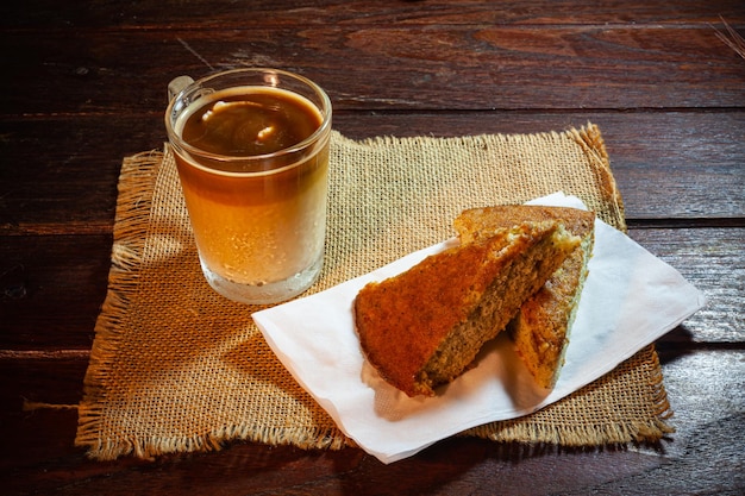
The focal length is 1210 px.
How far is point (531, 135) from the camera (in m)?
0.730
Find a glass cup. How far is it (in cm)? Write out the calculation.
Position in the image: (254, 179)
Edge pixels: (239, 69), (270, 302)
Apparent span = √((270 − 239)² + (302 − 69)²) = 235 px
True span ≈ 11.6 cm
Depth = focal length × true span ÷ apparent span = 1210 × 11.6 ÷ 235 = 59.7 cm
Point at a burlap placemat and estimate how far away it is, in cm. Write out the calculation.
Position in the image: (370, 225)
Edge pixels: (94, 349), (623, 225)
Apparent span = √((623 − 94)² + (349 − 225)²) = 543 px
True span ≈ 27.9 cm
Depth = focal length × true span ÷ apparent span = 1210 × 27.9 ÷ 543 = 62.2 cm
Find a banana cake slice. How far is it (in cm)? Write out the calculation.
Position in the image: (553, 295)
Edge pixels: (525, 207), (553, 383)
Apparent span = √((553 − 525)² + (383 − 207)²) = 178 px
True span ≈ 8.6 cm
Depth = focal length × true span ÷ apparent span = 1210 × 8.6 ÷ 178 = 58.5 cm
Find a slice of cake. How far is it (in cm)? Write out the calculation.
Position in the image: (454, 303)
Edge pixels: (368, 360), (565, 230)
Apparent span = √((565 − 368)² + (360 − 230)²) = 236 px
True span ≈ 11.2 cm
Depth = focal length × true span ÷ apparent span = 1210 × 11.2 ÷ 236 = 57.4 cm
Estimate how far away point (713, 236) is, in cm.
66.2
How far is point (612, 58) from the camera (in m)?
0.800
